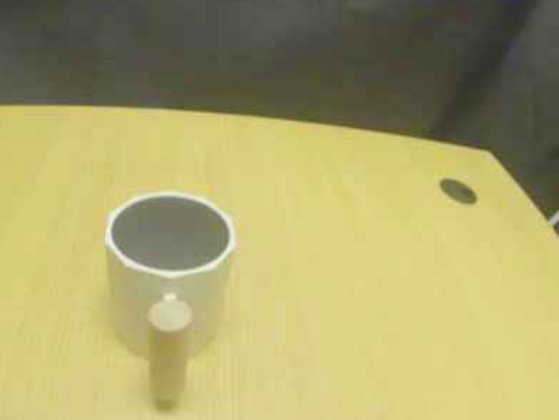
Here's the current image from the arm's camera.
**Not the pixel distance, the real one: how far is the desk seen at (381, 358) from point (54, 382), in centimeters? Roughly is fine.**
25

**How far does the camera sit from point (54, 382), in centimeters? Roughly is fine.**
26

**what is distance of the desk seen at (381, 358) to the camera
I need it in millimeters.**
336

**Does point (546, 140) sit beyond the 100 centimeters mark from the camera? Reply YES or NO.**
NO

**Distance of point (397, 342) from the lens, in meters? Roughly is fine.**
0.35

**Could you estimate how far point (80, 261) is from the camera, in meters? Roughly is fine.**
0.36

